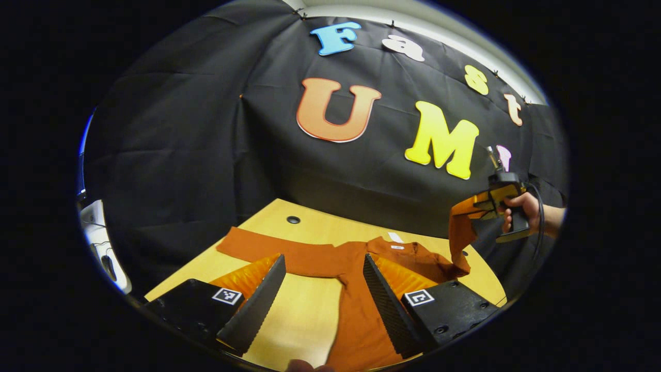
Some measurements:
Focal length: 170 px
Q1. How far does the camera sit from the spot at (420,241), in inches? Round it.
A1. 25 inches

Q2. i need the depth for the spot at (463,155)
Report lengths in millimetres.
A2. 539 millimetres

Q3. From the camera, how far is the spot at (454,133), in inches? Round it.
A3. 21 inches

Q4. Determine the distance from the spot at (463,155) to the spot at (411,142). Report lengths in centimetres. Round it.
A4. 27 centimetres

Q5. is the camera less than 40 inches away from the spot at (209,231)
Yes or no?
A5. Yes

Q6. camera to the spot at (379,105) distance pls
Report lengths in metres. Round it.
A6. 0.55 metres

